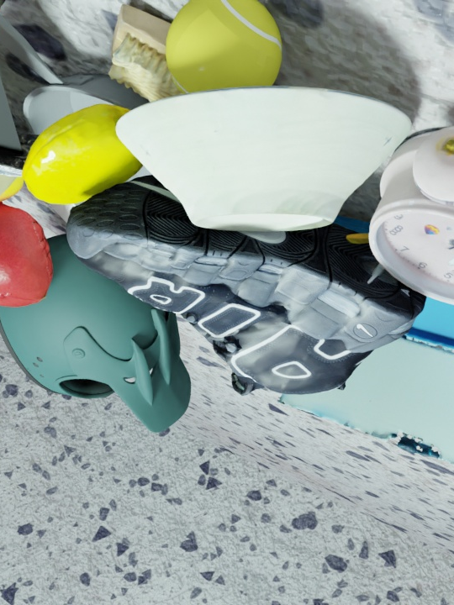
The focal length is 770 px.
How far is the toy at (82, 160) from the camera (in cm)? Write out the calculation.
Opposite edges: (24, 161), (127, 111)
Actual size across the view ≈ 7.9 cm
Size in the image = √((127 - 24)² + (161 - 111)²) = 114 px
Distance = focal length · actual size / size in the image = 770 · 7.9 / 114 = 53.4 cm
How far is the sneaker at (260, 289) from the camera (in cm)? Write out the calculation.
Opposite edges: (108, 189), (344, 384)
Actual size across the view ≈ 22.6 cm
Size in the image = √((344 - 108)² + (384 - 189)²) = 306 px
Distance = focal length · actual size / size in the image = 770 · 22.6 / 306 = 56.9 cm
